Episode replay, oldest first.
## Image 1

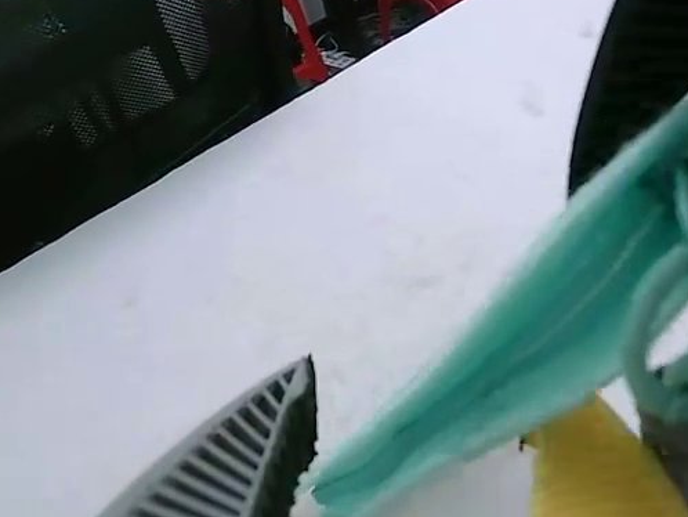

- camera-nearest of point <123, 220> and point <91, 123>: point <123, 220>
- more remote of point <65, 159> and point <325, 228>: point <65, 159>
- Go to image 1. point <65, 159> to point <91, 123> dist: 4.4 cm
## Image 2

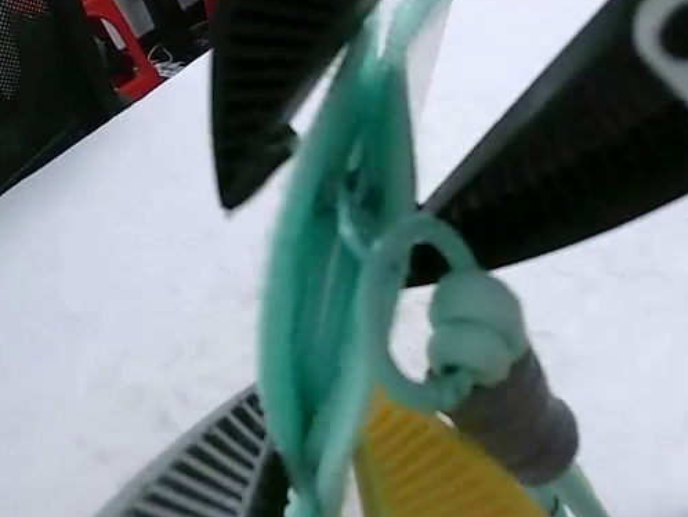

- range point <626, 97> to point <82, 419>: 31.9 cm
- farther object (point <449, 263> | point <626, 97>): point <449, 263>
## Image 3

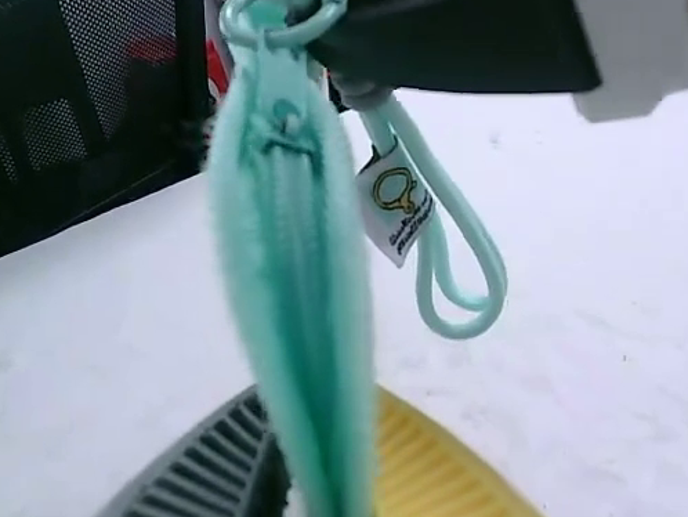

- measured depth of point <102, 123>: 66.4 cm
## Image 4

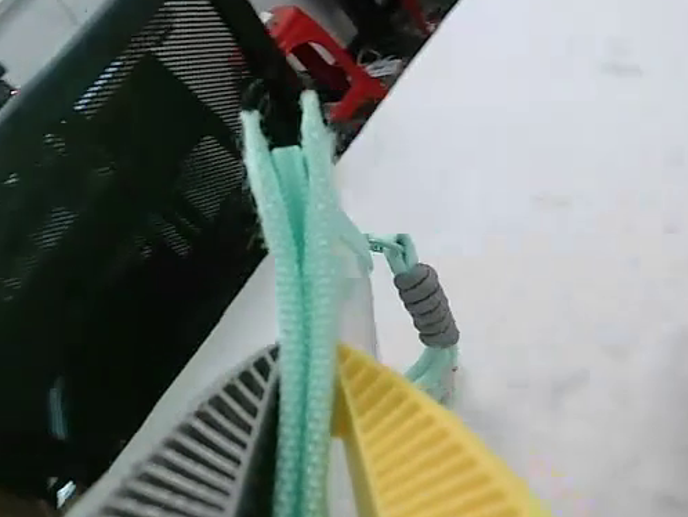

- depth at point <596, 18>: 41.4 cm
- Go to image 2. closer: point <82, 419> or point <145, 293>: point <82, 419>
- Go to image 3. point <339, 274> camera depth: 10.9 cm
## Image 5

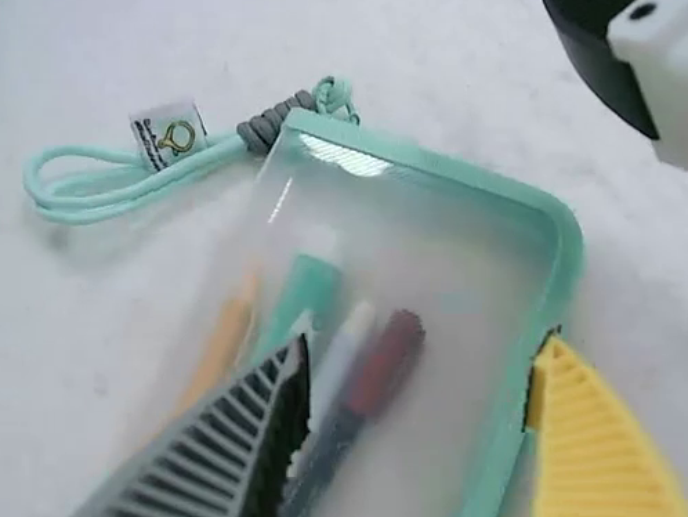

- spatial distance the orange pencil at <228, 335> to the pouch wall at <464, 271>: 9.7 cm
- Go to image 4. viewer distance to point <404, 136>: 46.0 cm
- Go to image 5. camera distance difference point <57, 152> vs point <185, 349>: 4.2 cm
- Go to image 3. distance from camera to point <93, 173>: 68.0 cm
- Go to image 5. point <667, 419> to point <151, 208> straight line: 22.1 cm
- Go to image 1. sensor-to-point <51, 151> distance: 60.7 cm
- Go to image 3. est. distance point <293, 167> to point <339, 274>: 2.1 cm
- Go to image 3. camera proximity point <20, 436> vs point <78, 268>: point <20, 436>
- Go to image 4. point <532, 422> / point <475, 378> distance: 3.7 cm
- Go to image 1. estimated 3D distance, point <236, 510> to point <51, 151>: 59.8 cm
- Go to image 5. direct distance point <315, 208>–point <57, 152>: 12.7 cm
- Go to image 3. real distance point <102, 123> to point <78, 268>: 28.1 cm
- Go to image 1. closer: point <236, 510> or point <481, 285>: point <236, 510>
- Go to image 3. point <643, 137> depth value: 54.6 cm
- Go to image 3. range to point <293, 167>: 11.2 cm
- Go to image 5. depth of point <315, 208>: 26.7 cm
